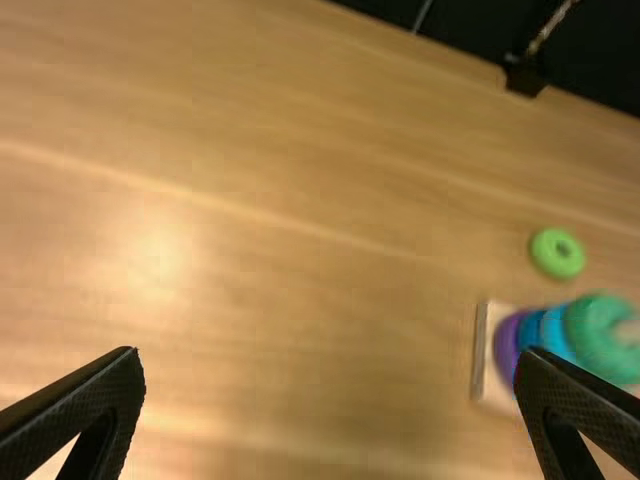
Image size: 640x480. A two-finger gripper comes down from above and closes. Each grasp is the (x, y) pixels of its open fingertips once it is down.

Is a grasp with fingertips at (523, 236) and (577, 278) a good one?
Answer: Yes

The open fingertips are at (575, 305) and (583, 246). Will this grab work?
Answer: No

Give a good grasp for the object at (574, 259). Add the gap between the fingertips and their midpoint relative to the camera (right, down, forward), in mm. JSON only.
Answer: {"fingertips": [[527, 227], [575, 288]], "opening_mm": 73, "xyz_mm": [226, 19, 387]}

